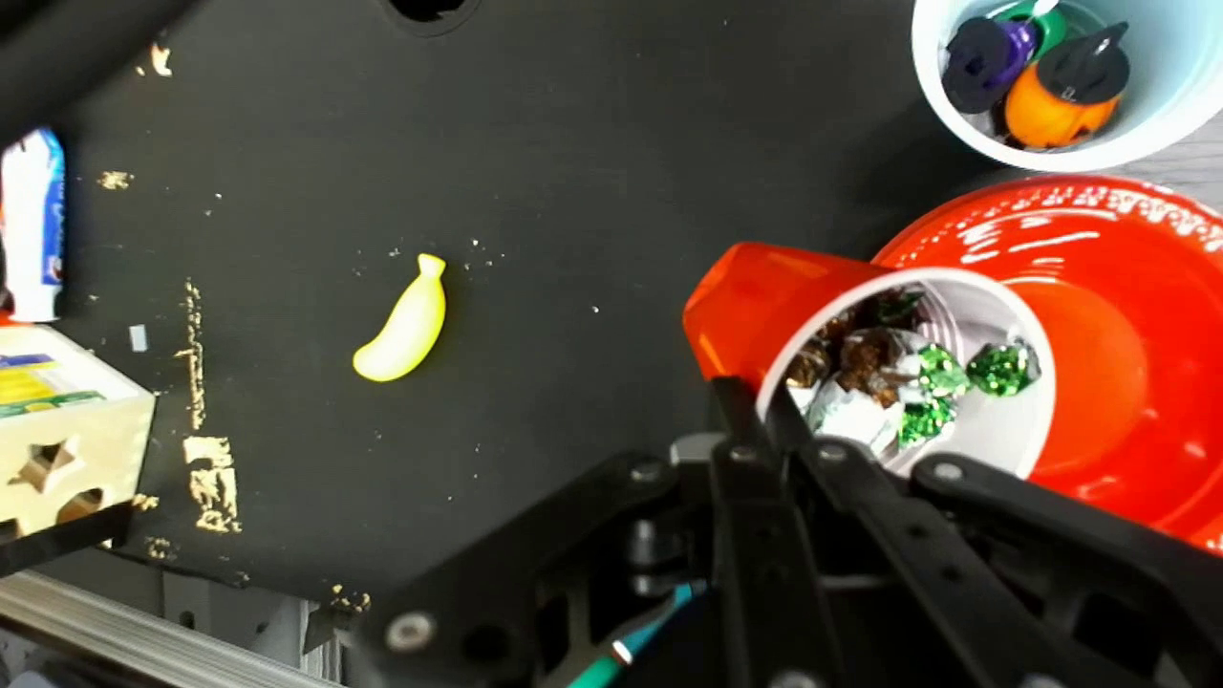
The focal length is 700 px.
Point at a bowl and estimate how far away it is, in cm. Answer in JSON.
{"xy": [1179, 354], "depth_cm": 30.7}
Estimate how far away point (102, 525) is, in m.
0.571
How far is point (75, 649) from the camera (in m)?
0.559
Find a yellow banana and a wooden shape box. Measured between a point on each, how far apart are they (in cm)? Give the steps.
Yellow banana: at (407, 330), depth ~ 43.7 cm
Wooden shape box: at (77, 430), depth ~ 51.6 cm
Gap across the image ~ 27.6 cm
Depth gap = 51.6 - 43.7 = 7.9 cm
Straight-line distance = sqrt(gap across the image**2 + depth gap**2) = sqrt(27.6**2 + 7.9**2) = 28.7 cm
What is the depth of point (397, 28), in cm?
43.6
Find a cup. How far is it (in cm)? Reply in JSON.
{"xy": [756, 295], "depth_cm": 19.3}
